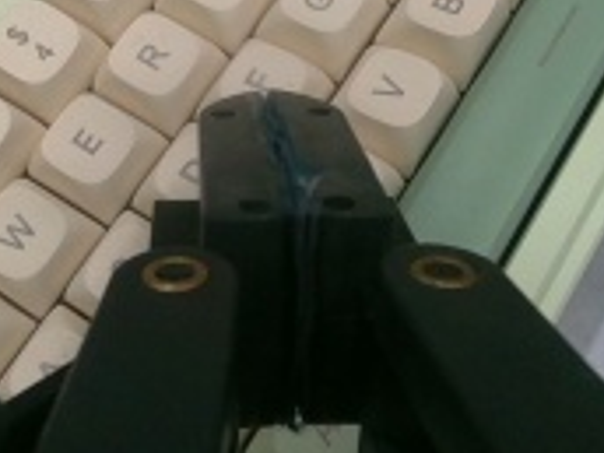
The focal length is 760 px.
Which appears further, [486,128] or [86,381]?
[486,128]

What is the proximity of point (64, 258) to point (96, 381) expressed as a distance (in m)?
0.060

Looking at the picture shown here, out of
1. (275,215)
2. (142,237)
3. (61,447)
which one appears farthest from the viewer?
(142,237)

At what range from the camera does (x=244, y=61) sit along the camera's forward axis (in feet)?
0.417

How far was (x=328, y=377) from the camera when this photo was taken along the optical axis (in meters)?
0.088

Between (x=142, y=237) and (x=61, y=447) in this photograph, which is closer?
(x=61, y=447)

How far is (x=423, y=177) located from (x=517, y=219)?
1.6 cm

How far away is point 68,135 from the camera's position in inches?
4.82

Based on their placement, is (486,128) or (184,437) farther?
(486,128)

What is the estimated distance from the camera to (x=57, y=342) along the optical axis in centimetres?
11.2

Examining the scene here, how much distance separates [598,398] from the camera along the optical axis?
0.210 ft

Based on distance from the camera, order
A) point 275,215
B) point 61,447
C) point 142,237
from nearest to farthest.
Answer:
point 61,447
point 275,215
point 142,237

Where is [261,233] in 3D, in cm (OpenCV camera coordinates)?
(-0.5, 0.1, 8.3)

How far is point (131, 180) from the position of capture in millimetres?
123

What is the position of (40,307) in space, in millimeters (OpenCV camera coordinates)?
(-41, 13, 117)

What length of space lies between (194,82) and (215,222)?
2.08 inches

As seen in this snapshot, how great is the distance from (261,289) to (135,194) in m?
0.048

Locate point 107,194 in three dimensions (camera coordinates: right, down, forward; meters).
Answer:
(-0.032, -0.005, 0.121)

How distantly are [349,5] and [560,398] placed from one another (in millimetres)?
85

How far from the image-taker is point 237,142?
0.322ft

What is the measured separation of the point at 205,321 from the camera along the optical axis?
0.230ft

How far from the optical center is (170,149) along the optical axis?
123 millimetres

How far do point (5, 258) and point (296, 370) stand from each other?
55mm
